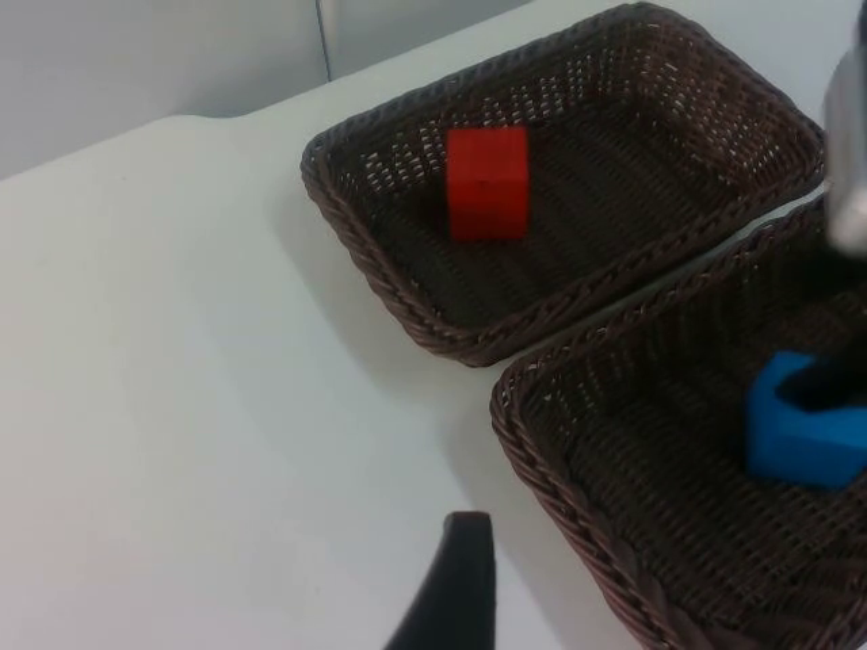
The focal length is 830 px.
- To pick up the red cube located at (485, 159), how wide is it across?
- 4.8 cm
